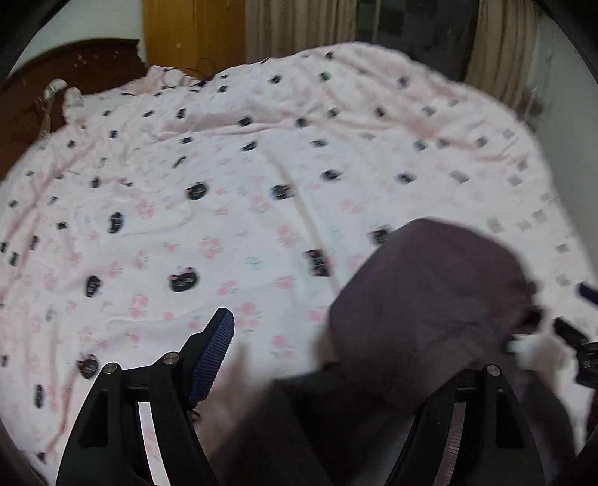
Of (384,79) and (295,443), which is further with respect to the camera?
(384,79)

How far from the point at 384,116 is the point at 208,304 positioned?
22.12 inches

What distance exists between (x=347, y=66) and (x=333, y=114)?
0.599ft

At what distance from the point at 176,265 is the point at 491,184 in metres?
0.600

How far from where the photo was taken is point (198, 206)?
283 millimetres

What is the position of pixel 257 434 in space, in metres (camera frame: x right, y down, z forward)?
(-0.031, 0.137, 0.131)

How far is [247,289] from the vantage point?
0.218 metres

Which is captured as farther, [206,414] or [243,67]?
[243,67]

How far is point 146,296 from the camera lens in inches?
7.81

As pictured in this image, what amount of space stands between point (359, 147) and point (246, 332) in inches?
14.90

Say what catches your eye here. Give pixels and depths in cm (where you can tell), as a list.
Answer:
- dark purple garment (429,299)
- pink cat-print bedsheet (224,168): 34.4 cm

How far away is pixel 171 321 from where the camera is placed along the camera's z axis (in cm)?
18.6

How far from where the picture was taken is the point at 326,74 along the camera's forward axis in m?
0.461

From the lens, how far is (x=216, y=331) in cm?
9.1

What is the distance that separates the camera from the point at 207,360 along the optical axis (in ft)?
0.257

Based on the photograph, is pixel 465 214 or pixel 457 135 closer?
pixel 465 214

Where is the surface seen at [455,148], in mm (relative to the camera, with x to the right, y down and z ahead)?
(399, -265, 441)

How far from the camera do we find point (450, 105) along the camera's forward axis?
1.429ft
